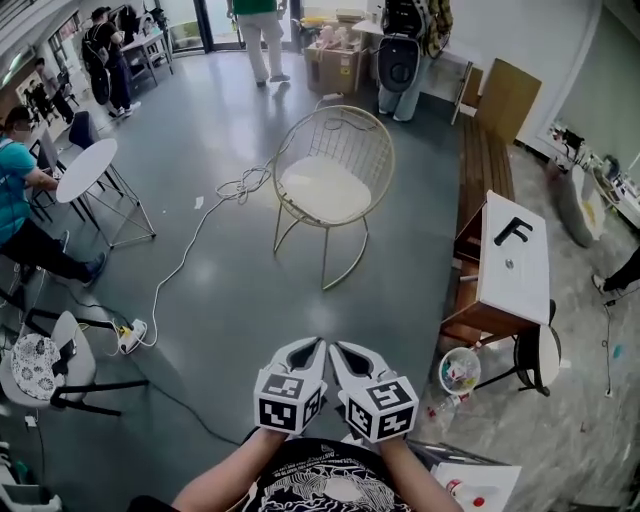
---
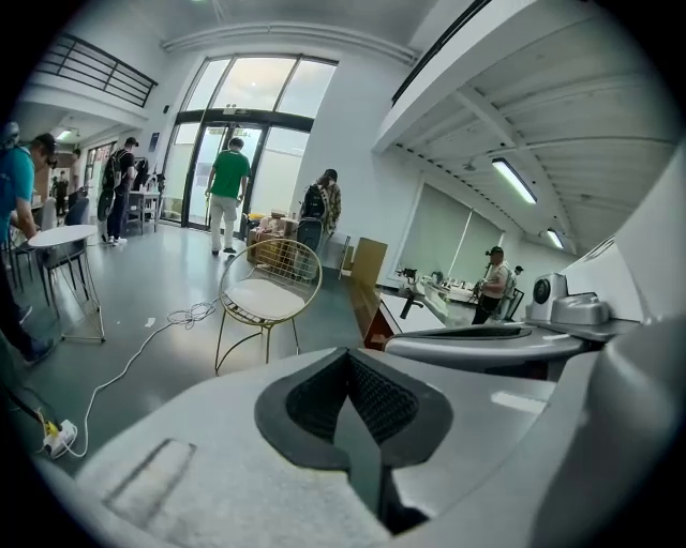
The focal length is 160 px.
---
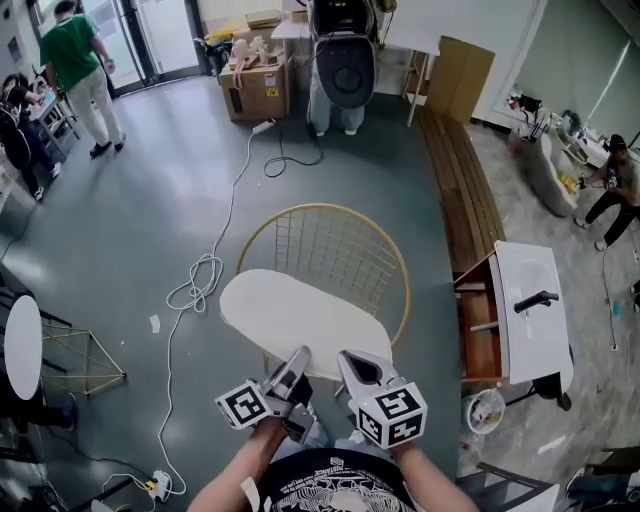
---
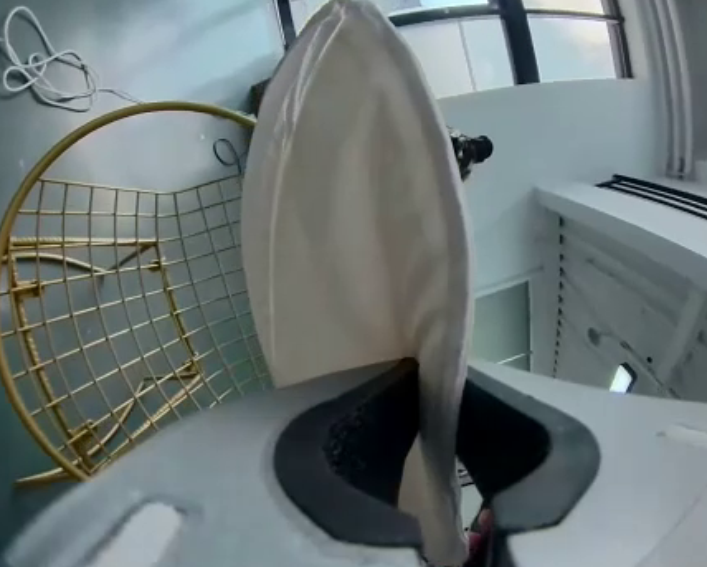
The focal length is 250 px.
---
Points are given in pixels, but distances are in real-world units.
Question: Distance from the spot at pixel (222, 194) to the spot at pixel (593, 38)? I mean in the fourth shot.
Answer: About 13.7 ft

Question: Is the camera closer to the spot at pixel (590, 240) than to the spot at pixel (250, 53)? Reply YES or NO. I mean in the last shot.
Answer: NO

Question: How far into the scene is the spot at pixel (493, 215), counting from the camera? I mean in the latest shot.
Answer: About 7.5 ft

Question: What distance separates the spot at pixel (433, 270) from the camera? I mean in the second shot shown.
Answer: About 11.9 ft

